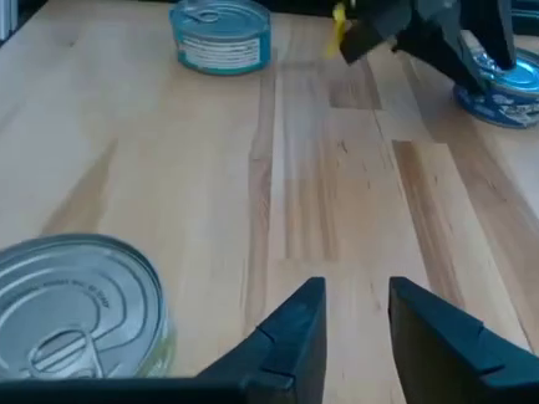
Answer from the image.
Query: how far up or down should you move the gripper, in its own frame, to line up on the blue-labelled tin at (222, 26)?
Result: up: 9.3 centimeters
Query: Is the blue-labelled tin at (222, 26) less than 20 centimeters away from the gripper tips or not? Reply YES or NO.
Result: NO
